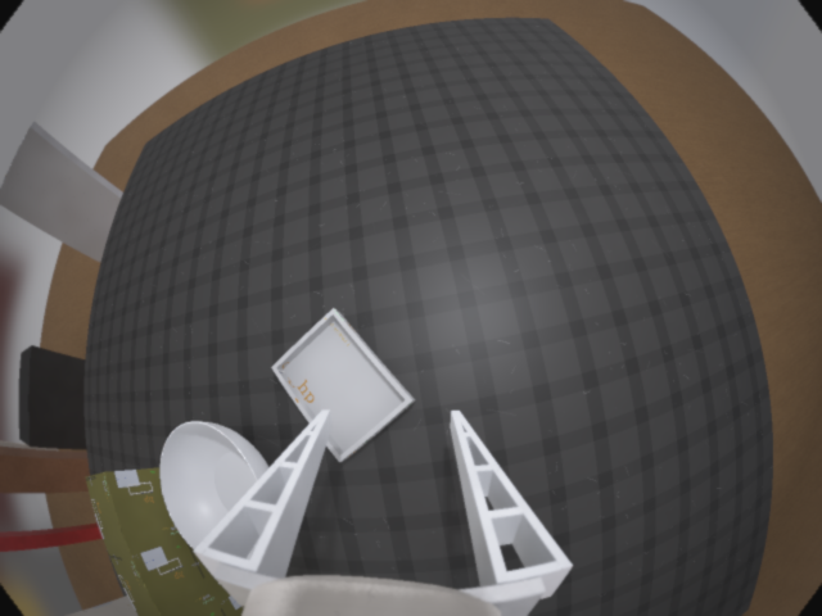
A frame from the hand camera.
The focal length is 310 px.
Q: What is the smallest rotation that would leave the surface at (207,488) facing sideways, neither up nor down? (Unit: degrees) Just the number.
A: 53
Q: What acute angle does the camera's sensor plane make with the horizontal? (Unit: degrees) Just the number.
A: 19
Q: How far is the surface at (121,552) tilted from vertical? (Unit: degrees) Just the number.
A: 89
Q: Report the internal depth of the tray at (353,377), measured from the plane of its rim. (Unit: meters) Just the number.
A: 0.010
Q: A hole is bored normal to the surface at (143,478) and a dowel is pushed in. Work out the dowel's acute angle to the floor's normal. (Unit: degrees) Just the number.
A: 90
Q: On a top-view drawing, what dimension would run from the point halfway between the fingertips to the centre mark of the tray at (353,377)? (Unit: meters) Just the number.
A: 0.058
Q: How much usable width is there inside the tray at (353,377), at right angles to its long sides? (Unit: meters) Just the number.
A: 0.065
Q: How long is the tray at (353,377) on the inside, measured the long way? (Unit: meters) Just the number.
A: 0.087
